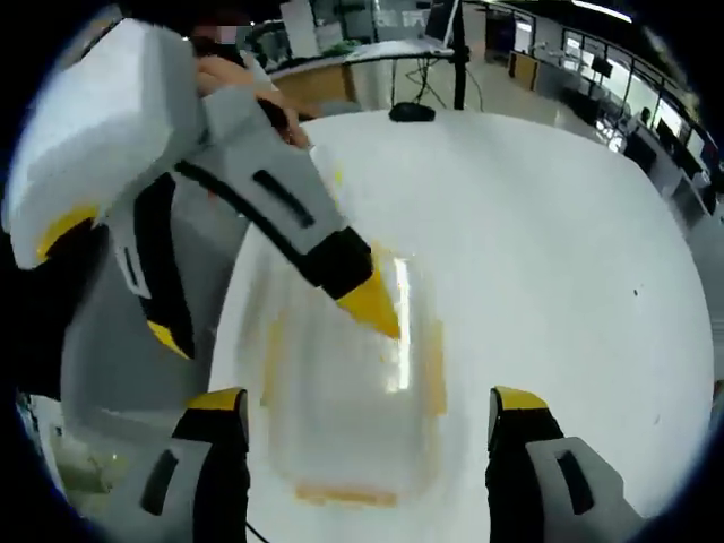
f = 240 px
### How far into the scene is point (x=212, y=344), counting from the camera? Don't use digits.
twenty-six centimetres

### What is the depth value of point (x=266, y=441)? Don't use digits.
eighteen centimetres

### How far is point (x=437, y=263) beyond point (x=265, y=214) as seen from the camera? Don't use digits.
seventeen centimetres

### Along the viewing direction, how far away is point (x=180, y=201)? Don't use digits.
twenty-four centimetres

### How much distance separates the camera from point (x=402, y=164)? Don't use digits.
thirty-four centimetres

